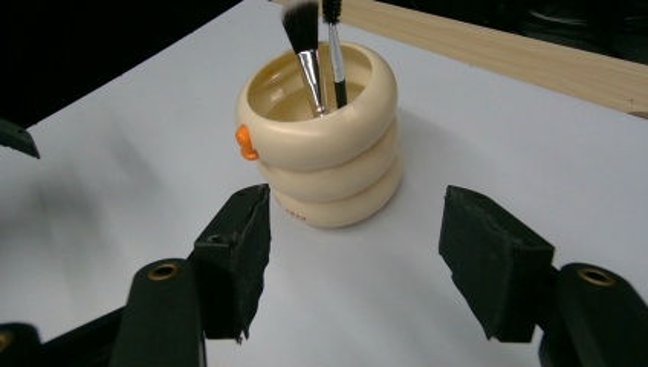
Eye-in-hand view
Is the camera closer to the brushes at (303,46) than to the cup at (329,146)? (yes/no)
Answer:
no
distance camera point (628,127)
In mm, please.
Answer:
245 mm
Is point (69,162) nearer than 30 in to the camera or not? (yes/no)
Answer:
yes
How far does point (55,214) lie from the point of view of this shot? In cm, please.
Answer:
33.8 cm
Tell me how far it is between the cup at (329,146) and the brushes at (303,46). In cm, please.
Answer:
7.6 cm
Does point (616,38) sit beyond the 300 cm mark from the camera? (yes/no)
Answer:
no
